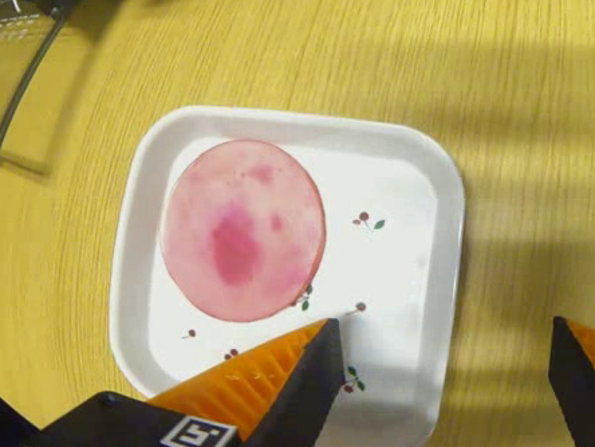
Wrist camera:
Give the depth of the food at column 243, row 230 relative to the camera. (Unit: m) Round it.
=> 0.20 m
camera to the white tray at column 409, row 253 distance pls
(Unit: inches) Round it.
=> 7 in
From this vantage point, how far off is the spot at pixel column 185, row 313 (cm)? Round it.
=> 21 cm
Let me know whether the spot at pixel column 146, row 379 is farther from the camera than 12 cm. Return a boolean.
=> true
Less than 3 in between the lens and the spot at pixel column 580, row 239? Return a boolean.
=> false
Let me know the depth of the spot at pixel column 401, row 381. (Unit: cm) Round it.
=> 17 cm
